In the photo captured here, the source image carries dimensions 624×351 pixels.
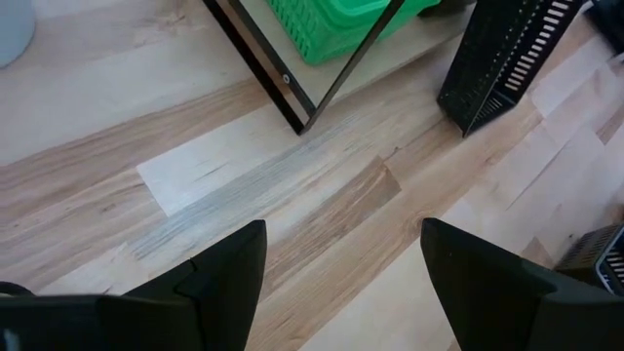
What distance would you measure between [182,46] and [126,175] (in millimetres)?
120

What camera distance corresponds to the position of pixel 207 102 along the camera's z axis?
260mm

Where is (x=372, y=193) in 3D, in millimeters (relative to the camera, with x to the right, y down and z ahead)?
(53, 14, 292)

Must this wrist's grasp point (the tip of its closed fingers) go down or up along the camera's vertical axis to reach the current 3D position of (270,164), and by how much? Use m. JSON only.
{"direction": "up", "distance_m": 0.031}

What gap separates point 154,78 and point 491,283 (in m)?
0.267

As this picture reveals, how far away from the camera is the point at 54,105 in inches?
8.63

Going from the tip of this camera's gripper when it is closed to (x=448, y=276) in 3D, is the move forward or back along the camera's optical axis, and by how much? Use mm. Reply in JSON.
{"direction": "back", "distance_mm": 21}

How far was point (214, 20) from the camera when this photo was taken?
0.934 ft

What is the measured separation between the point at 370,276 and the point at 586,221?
318 mm

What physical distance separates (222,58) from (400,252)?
0.767 ft

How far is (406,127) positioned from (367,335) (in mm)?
203

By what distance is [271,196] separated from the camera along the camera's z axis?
0.257 metres

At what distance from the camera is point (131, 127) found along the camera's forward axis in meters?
0.233

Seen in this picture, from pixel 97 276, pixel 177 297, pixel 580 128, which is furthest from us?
pixel 580 128

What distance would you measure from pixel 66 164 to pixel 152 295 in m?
0.210

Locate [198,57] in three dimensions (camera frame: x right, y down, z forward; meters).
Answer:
(-0.100, -0.104, 0.269)

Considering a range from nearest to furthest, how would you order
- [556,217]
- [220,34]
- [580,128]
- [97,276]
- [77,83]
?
[97,276]
[77,83]
[220,34]
[556,217]
[580,128]

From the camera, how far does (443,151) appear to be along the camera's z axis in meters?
0.339

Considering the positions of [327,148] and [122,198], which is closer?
[122,198]

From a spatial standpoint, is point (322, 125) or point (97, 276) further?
point (322, 125)

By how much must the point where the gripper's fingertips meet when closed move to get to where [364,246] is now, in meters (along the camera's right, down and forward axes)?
(0.032, 0.039, 0.164)

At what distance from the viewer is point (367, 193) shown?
29.0 cm

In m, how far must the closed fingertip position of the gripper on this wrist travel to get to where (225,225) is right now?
0.151

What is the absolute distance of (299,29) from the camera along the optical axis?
230mm

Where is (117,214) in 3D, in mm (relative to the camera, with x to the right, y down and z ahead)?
(-135, 25, 214)

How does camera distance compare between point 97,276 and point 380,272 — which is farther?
point 380,272

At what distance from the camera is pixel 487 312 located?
0.073 meters
